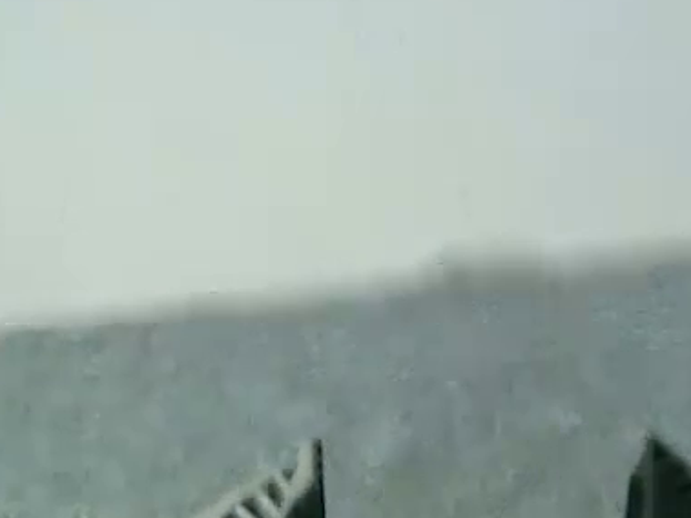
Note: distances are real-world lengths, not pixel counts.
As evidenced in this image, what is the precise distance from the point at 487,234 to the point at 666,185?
91 mm

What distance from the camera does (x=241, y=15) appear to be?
36.3 centimetres

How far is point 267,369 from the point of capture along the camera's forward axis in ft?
1.23

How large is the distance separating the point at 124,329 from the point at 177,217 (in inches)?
2.40

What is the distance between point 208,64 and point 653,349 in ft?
0.76

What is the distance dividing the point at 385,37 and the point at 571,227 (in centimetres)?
13.4

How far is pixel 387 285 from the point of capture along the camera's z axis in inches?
16.96

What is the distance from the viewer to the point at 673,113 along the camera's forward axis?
381 millimetres

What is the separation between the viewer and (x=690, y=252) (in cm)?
40.9

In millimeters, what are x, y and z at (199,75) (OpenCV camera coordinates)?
(-63, -80, 376)

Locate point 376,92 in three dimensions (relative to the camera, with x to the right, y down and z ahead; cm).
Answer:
(1.4, -7.5, 38.1)

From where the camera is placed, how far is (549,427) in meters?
0.32

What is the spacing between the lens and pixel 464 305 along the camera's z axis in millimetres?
404

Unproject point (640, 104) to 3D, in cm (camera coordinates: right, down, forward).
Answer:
(13.7, -7.1, 38.0)

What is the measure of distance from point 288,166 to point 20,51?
122 mm

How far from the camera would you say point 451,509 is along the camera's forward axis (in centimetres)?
28.1

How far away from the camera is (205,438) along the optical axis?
0.33 m
